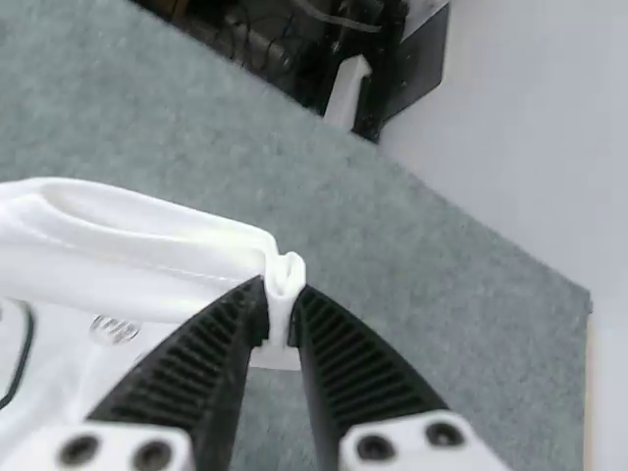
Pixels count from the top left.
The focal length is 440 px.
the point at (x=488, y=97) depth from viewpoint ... 82.1 centimetres
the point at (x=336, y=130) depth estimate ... 38.4 centimetres
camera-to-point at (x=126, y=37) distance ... 31.7 centimetres
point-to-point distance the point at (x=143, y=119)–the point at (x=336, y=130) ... 15.7 centimetres
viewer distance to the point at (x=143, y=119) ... 30.7 centimetres
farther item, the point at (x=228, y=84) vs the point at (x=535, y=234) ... the point at (x=535, y=234)
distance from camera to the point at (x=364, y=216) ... 37.3 centimetres
